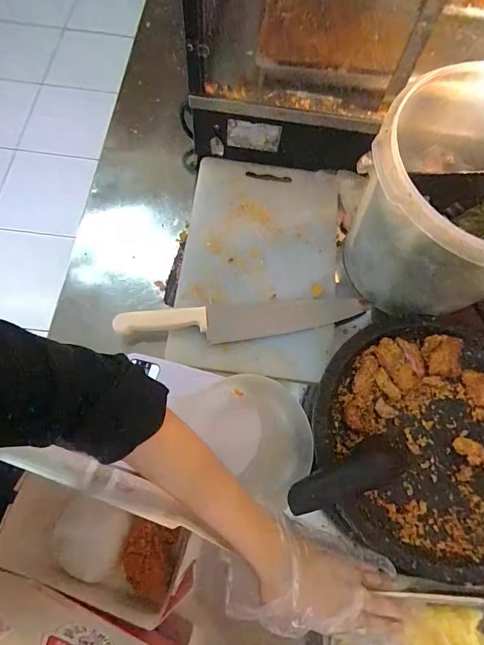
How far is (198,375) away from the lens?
49.9cm

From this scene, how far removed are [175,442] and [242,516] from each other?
0.09 metres

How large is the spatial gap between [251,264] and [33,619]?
46.1cm

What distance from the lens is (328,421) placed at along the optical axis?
46.7 cm

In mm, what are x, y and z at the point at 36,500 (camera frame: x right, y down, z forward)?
(-244, 211, 458)

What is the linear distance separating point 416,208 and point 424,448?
0.29 m

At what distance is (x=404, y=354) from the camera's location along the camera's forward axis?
1.603 ft

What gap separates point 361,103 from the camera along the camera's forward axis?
0.53 metres

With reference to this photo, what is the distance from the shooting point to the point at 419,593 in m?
0.40

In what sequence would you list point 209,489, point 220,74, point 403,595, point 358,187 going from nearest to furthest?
1. point 209,489
2. point 403,595
3. point 220,74
4. point 358,187

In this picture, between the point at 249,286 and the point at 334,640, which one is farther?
the point at 249,286

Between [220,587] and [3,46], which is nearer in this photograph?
[3,46]

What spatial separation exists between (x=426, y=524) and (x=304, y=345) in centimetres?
25.0

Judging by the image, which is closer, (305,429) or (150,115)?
(305,429)

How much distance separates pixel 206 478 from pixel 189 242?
14.45 inches

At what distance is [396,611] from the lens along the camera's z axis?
0.38 m

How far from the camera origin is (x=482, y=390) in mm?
493

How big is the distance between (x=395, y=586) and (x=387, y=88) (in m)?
0.59

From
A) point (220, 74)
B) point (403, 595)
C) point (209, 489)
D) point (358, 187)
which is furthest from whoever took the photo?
point (358, 187)

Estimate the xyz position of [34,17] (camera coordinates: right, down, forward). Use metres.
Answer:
(-0.201, -0.295, 0.368)

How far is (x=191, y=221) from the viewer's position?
617 millimetres

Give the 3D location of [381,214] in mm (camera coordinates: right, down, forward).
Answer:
(154, -120, 429)

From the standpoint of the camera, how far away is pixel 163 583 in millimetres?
411
